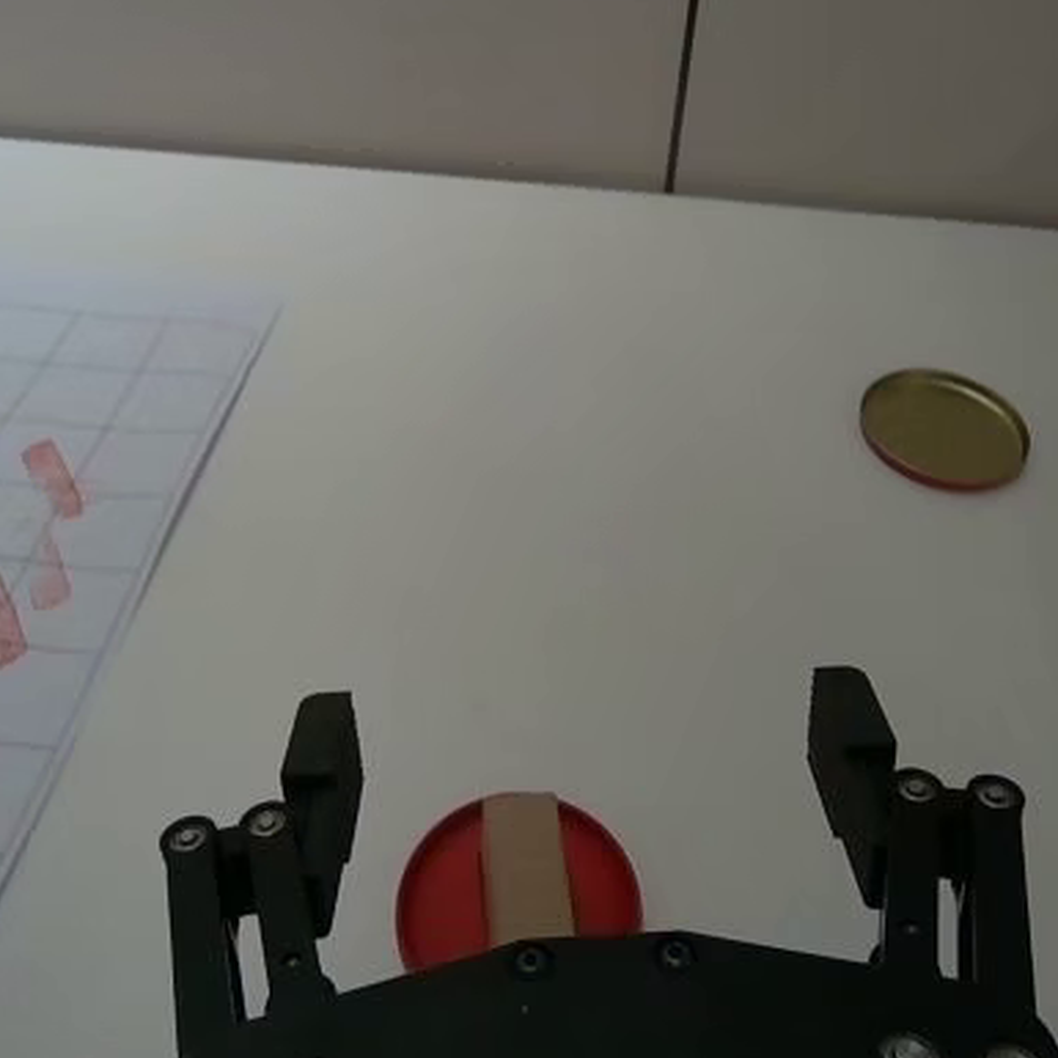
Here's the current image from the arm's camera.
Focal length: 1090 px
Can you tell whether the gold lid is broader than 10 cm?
no
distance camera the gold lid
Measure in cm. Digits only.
40.7
